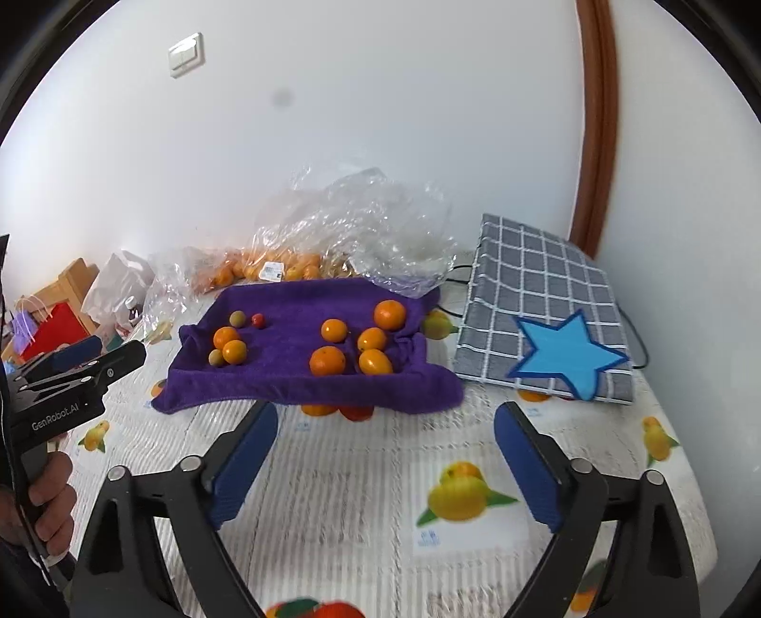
Operator: As a shutter curtain closes across the frame starting from the right, which is hidden last, the blue star or the orange at 389,314?
Robot: the orange
Operator: If I'm looking into the lens and want the blue star moved next to the orange at 389,314, do I move it to my left or right?
Robot: right
